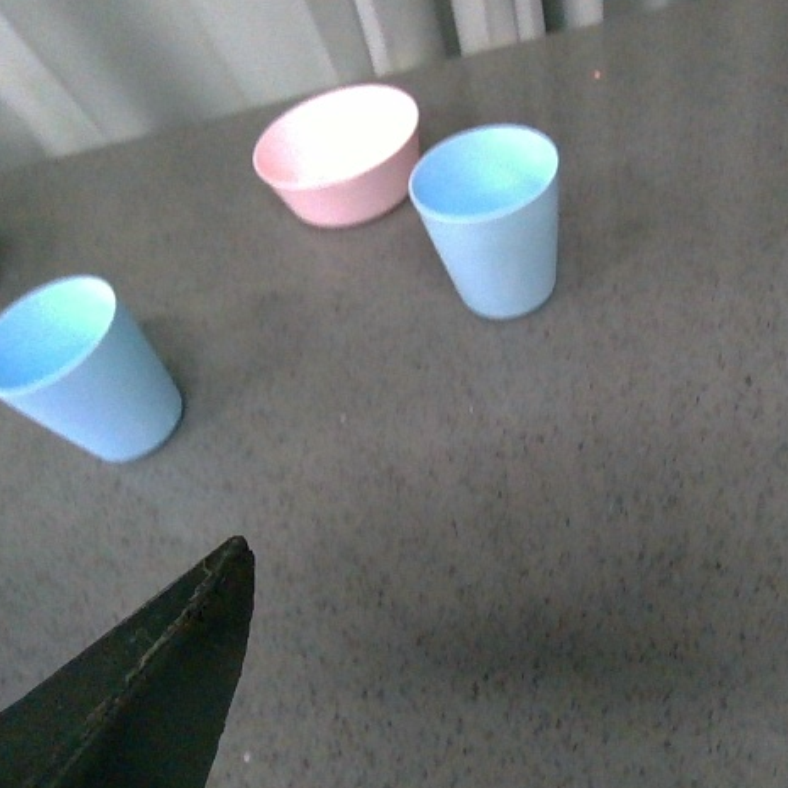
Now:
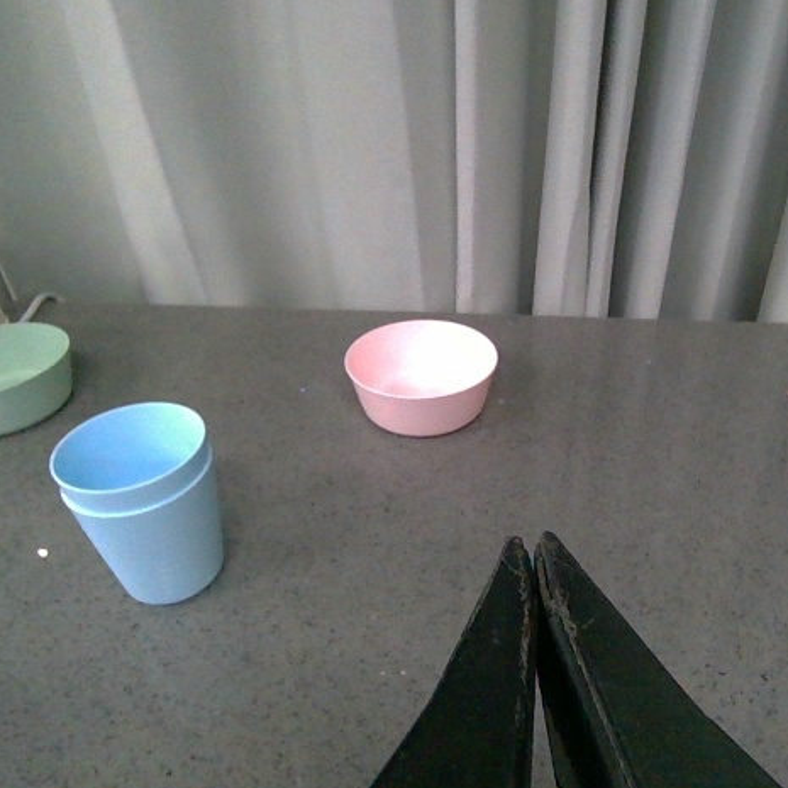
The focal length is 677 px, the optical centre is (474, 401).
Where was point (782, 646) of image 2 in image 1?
[766, 345]
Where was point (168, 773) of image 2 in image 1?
hidden
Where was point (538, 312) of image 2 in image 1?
[466, 49]
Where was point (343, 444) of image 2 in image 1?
[280, 254]
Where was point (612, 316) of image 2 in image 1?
[551, 30]
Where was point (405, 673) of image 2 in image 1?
[384, 464]
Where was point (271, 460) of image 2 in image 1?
[211, 289]
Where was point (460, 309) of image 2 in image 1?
[377, 68]
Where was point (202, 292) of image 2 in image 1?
[96, 129]
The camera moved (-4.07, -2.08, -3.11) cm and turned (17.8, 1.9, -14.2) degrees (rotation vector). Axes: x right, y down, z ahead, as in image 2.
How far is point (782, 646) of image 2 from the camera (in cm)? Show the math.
Same point in image 1: (766, 345)
Lens distortion: small
Corrected for the turn = (766, 345) rotated by (-17.8, -1.9, 14.2) degrees = (729, 629)
Shift in x = 729 - 782 = -53 px
Pixels from centre = 729 - 474 = 255 px
Depth = (focal length * move right - pixels from centre * move ahead) / shift = (677 * (-4.07) - 255 * (-3.11)) / (-53) = (-2755.39 - (-793.05)) / (-53) = -1962.34 / (-53) = 37.0 cm
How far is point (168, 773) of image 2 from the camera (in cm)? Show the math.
Same point in image 1: hidden, so can't triangulate
Depth ≈ 30.5 cm
